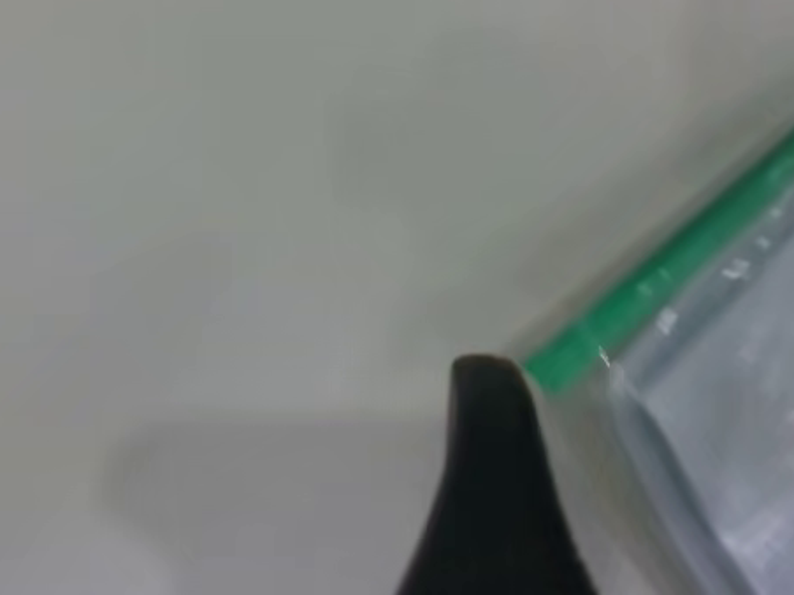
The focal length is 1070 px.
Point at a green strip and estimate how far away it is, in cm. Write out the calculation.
Location: (617, 315)
Opposite edges: (700, 211), (728, 243)
Size in pixels = √((728 − 700)² + (243 − 211)²) = 43 px
Real size ≈ 1.1 cm
Depth = focal length × real size / size in pixels = 1070 × 1.1 / 43 = 27.4 cm
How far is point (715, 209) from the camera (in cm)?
30.3
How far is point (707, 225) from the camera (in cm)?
30.2
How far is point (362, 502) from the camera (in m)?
0.283
